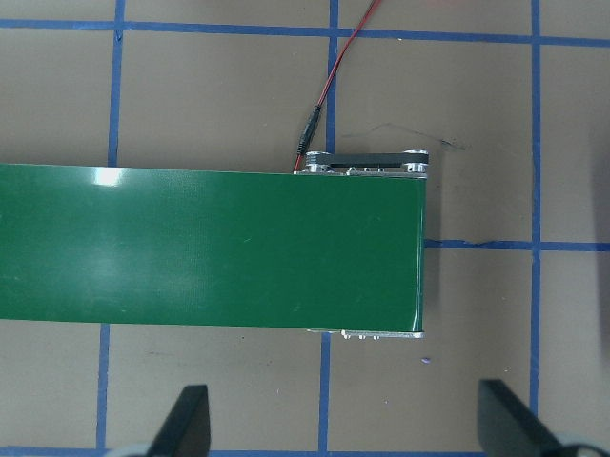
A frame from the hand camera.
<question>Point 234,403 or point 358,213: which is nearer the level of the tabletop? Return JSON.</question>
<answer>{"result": "point 234,403"}</answer>
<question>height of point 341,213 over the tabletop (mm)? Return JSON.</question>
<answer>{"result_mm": 72}</answer>
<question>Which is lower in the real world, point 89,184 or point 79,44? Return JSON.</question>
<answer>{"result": "point 79,44"}</answer>
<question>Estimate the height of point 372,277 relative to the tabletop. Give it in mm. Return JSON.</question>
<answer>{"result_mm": 72}</answer>
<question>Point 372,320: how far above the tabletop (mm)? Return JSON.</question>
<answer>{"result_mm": 72}</answer>
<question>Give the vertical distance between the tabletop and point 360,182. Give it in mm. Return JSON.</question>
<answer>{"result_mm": 73}</answer>
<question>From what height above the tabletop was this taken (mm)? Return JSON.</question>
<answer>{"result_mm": 499}</answer>
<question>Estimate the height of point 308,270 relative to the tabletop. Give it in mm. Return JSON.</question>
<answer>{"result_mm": 71}</answer>
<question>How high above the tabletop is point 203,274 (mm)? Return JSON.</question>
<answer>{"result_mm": 71}</answer>
